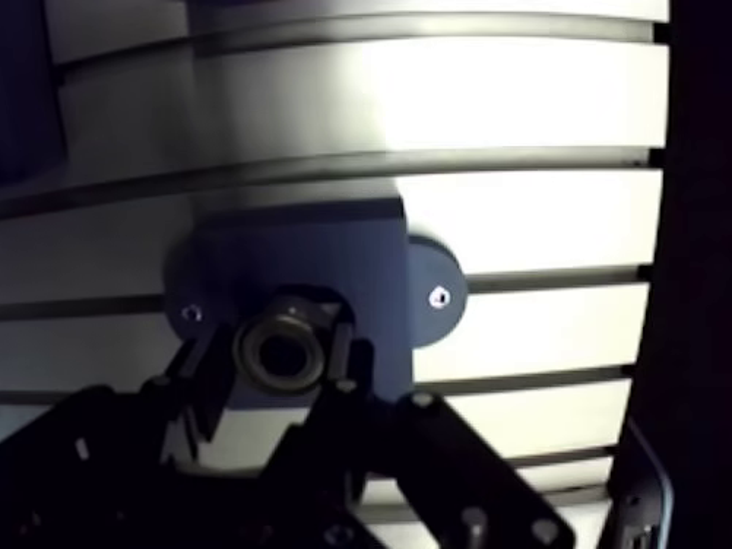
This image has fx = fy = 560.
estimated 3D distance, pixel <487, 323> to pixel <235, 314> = 10 cm
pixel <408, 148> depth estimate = 20 cm
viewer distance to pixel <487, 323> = 23 cm
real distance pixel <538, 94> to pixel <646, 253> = 8 cm
